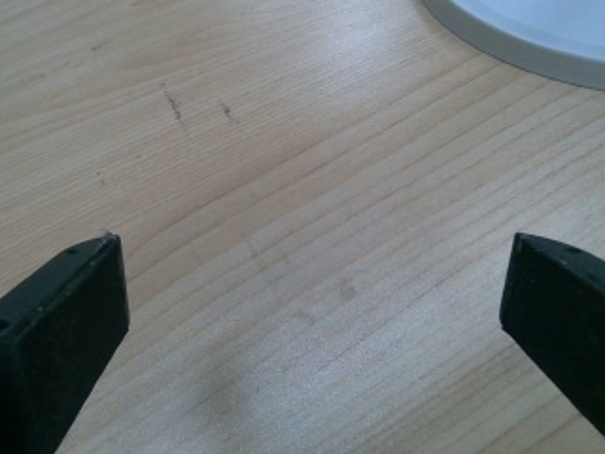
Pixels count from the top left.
How far from the camera would you say the point at (275, 375) is? In inches, please.

5.1 inches.

Please estimate how far the point at (103, 420) lies from the point at (388, 65). In inches, please.

7.3 inches.

Estimate the depth separation of the bare table at (246, 190) relative to the point at (103, 420). In inches, please.

1.6 inches.

